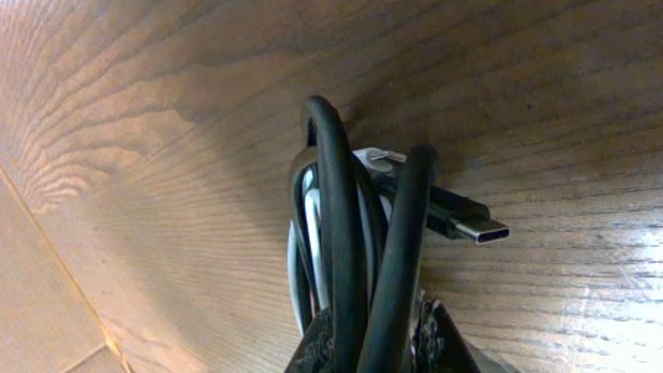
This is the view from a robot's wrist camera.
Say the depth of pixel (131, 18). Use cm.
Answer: 20.5 cm
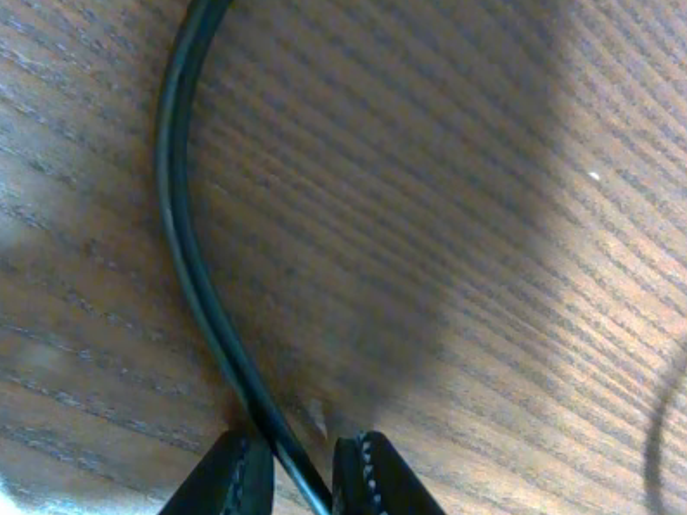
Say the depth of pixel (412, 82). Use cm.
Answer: 9.1 cm
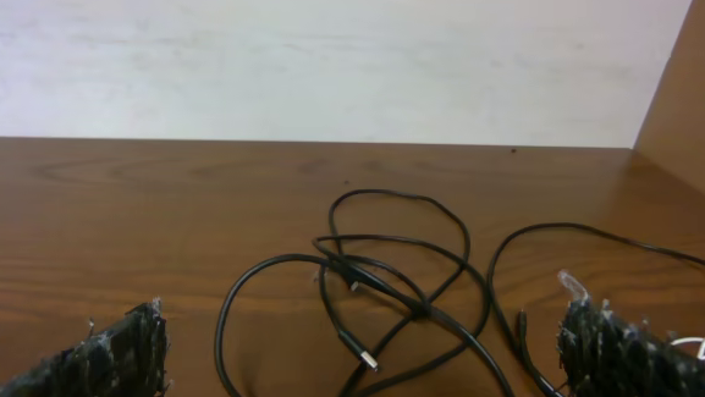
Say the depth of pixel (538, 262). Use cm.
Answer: 38.8 cm
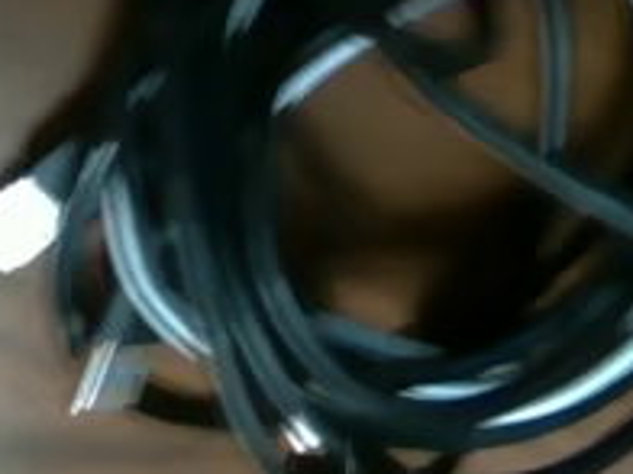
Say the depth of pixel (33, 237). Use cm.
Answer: 16.4 cm
